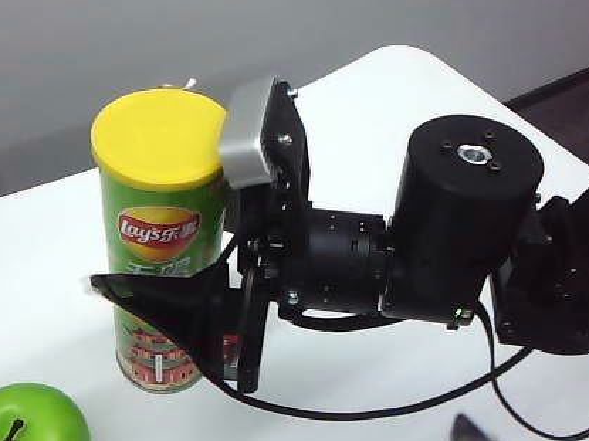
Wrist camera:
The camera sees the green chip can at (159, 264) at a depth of 33 cm.
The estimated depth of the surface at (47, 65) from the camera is 86 cm.
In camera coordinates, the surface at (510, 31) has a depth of 145 cm.
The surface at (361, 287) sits 31 cm from the camera.
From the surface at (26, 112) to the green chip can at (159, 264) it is 67 cm.
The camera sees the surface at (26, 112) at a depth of 90 cm.
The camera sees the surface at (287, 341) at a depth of 48 cm.
